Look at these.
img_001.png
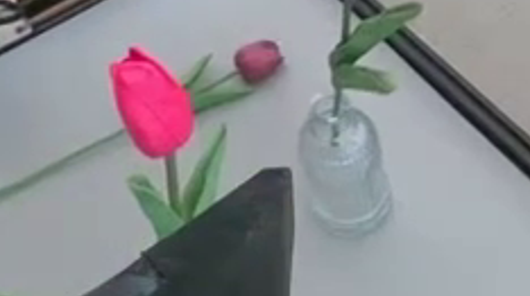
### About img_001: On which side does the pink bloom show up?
Left.

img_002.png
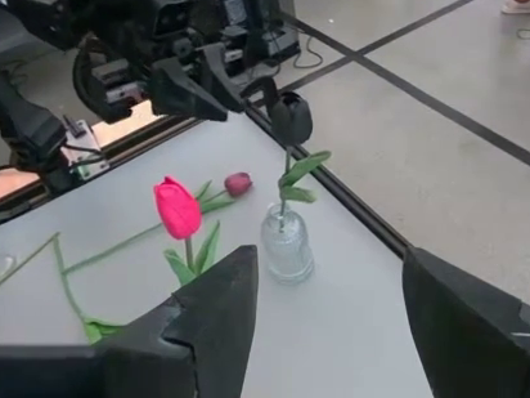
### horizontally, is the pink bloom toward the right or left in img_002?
Left.

